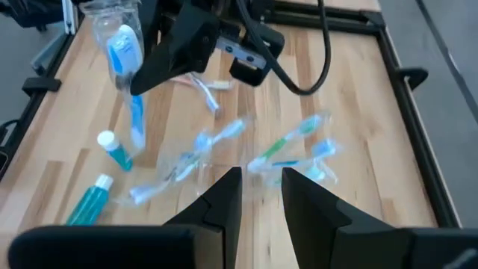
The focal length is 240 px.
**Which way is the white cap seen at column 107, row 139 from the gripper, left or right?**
left

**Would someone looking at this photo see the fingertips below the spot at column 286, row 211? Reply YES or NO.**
NO

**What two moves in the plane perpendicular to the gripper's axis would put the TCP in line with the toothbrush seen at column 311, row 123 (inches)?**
right: 2.8in, then down: 1.1in

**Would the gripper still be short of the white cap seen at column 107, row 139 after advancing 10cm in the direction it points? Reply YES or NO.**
YES

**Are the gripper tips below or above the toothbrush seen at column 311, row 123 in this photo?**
below

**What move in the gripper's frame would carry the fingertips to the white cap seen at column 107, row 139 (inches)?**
left: 7.5in, then down: 2.5in, then forward: 8.2in

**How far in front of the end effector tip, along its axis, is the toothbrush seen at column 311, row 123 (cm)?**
16.8cm

